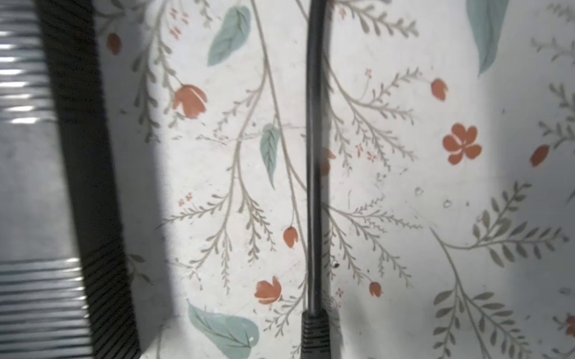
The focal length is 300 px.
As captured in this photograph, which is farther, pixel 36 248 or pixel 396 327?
pixel 396 327

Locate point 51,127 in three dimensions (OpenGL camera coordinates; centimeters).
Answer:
(-6.7, 1.4, -9.6)

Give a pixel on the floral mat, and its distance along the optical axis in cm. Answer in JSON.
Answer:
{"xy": [509, 244], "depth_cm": 12.8}

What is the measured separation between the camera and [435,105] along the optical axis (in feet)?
0.398

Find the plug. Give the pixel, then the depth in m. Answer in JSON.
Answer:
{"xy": [314, 347], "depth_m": 0.124}

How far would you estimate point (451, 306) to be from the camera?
5.16 inches

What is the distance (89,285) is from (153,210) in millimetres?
32

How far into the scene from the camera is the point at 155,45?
0.118 meters

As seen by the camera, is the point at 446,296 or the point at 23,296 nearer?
the point at 23,296

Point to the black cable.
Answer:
(312, 127)

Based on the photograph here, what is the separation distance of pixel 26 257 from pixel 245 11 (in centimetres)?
10.3

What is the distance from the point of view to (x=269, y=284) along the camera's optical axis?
12.9cm

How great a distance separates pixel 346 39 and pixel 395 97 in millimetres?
28

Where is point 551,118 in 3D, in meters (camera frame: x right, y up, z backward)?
(0.114, 0.024, -0.122)

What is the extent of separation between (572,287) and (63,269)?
0.211 m

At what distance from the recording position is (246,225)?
0.126 m

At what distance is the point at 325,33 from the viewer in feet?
0.387

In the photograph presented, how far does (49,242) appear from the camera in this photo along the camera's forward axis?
99 millimetres

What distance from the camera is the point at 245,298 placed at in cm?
12.9
